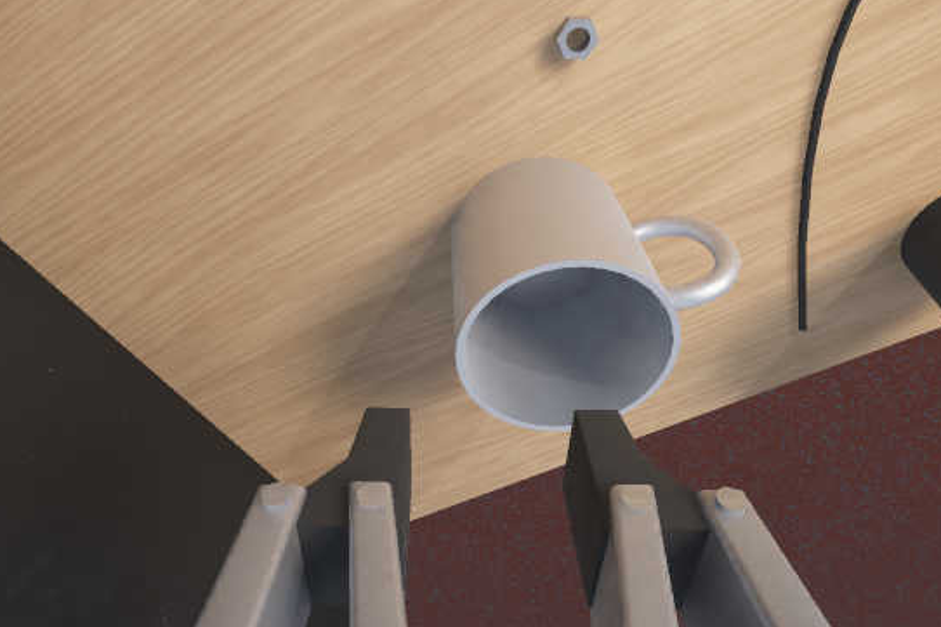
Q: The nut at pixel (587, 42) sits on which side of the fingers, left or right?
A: right
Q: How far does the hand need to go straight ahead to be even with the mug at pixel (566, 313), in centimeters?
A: roughly 19.0 centimeters
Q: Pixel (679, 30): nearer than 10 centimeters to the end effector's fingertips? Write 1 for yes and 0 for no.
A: 0
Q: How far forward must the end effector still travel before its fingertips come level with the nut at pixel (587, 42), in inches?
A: roughly 7.7 inches
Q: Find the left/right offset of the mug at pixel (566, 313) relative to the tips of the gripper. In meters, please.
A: 0.058 meters to the right
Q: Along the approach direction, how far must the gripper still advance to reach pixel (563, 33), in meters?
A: roughly 0.192 meters
